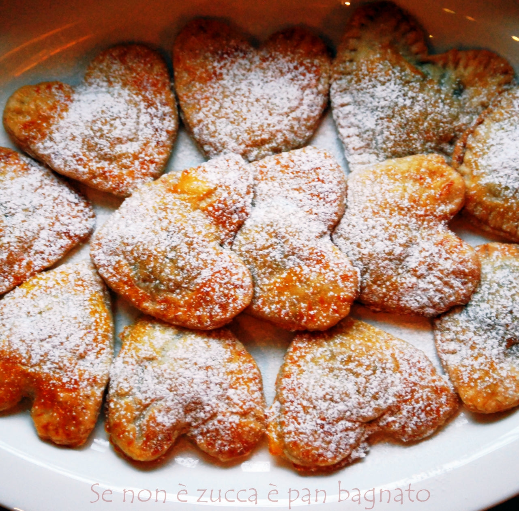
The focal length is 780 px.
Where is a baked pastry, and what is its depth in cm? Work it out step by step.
Pixel: (353, 395)
Opposite edges: (267, 416), (445, 377)
Apparent size = sqrt((445 - 267)^2 + (416 - 377)^2) = 182 px
Physical size: about 7.5 cm
Distance = focal length * physical size / apparent size = 780 * 7.5 / 182 = 32.1 cm
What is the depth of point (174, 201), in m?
0.319
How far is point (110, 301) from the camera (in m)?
0.333
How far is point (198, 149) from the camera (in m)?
0.345
